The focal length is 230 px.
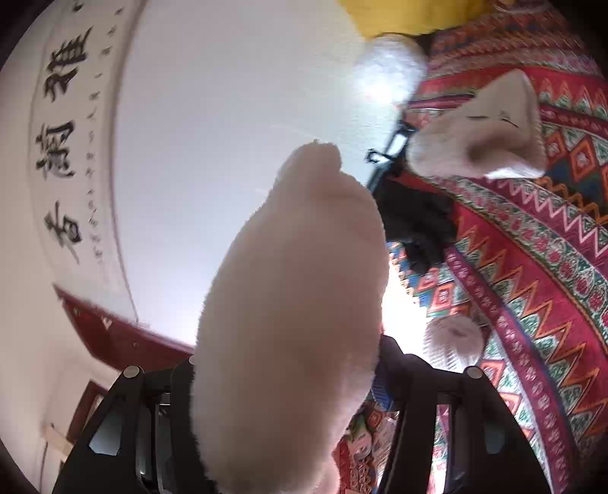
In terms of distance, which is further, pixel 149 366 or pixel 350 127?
pixel 149 366

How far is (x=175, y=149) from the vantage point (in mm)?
577

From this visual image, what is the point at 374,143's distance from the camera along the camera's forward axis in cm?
57.2

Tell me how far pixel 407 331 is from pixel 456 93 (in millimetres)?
427

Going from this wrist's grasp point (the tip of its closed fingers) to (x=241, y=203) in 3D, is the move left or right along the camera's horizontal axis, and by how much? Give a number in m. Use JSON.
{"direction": "left", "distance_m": 0.179}

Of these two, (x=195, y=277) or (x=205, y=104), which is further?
(x=195, y=277)

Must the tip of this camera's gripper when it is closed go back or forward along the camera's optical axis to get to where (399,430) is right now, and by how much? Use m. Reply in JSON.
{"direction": "back", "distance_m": 0.082}

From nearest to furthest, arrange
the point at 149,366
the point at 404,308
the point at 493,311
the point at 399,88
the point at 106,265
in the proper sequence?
the point at 493,311 → the point at 404,308 → the point at 399,88 → the point at 106,265 → the point at 149,366

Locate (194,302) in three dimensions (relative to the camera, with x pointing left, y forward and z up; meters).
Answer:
(0.440, 0.882, -0.201)

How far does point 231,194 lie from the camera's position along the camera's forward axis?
0.656 m

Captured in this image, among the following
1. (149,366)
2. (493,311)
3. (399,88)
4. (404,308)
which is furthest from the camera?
(149,366)

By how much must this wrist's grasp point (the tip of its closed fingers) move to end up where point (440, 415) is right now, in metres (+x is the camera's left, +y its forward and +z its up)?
(-0.158, 0.055, -0.148)

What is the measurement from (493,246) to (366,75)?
0.547m

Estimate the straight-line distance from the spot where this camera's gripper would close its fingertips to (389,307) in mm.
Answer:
315

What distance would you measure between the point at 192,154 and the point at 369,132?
19.84 inches

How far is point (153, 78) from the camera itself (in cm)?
44.8

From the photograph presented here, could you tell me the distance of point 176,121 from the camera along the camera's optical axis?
532 millimetres

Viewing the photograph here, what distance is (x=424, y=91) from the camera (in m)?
0.391

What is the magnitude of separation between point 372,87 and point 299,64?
202 mm

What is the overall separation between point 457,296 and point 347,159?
483 mm

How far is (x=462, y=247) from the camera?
0.801ft

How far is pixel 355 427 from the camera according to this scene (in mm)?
332

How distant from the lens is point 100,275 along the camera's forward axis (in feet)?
2.710

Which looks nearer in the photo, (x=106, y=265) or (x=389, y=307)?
(x=389, y=307)

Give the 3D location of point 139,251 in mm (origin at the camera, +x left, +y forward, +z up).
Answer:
(631, 757, 7)

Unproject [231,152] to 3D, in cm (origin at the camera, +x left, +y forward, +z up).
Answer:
(19.5, 59.1, 28.2)

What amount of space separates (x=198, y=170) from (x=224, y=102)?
21.5 cm
